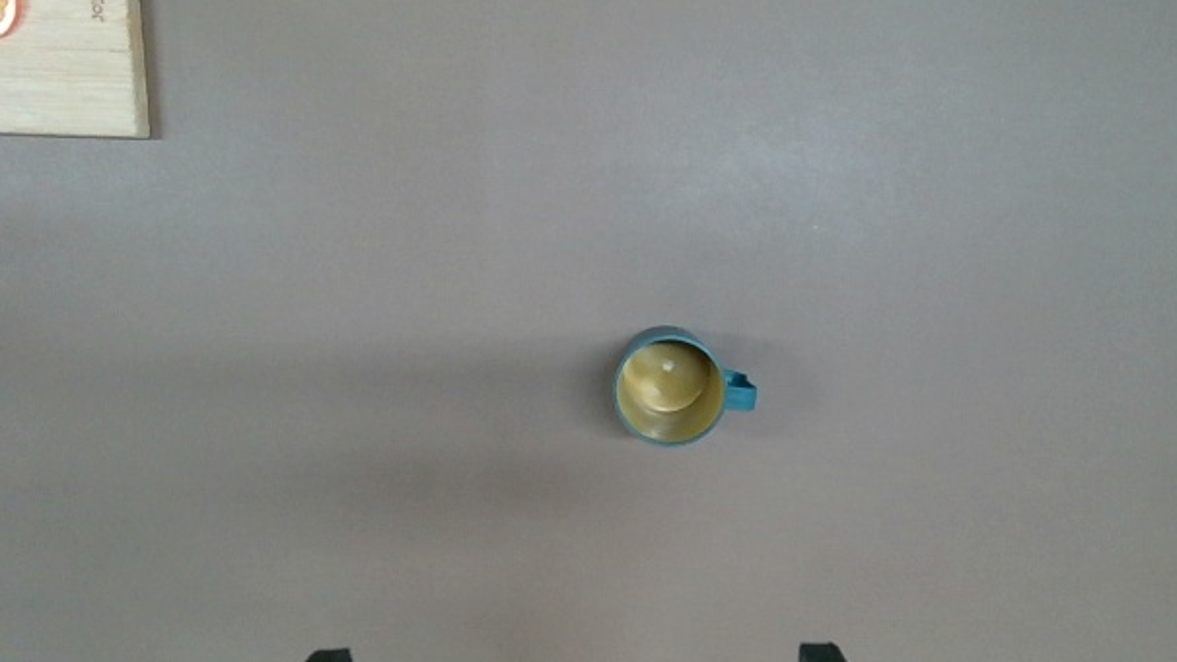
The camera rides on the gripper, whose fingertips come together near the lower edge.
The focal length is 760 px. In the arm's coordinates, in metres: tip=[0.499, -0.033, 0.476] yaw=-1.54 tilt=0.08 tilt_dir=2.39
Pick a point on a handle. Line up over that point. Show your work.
Handle: at (742, 392)
Spot straight below the gripper: (638, 360)
Gap right in the image ~ 0.080 m
Gap up in the image ~ -0.017 m
Image right, in the arm's axes = (cos(yaw), sin(yaw)) = (cos(-1.54), sin(-1.54)) = (0.031, -1.000)
Image up, in the arm's axes = (-sin(yaw), cos(yaw)) = (1.000, 0.031)
Move = gap right * image right + gap up * image up = 0.080 * (0.031, -1.000) + (-0.017) * (1.000, 0.031) = (-0.015, -0.081) m
New position = tip + move = (0.499, -0.033) + (-0.015, -0.081) = (0.484, -0.114) m
Distance to move = sqrt((-0.015)**2 + (-0.081)**2) = 0.082 m
Lined up before moving (within 0.02 m)? 0.082 >= 0.02, so no
